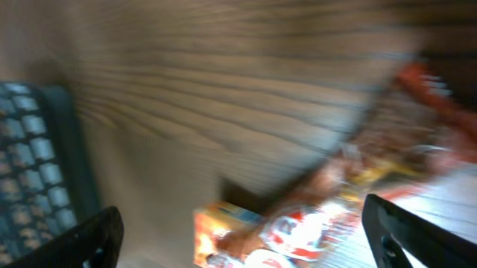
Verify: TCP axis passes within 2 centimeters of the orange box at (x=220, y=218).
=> No.
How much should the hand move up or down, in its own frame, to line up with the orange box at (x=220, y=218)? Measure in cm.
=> Down by 5.9 centimeters.
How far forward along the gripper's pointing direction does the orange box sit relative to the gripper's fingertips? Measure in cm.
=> 6.3 centimeters.
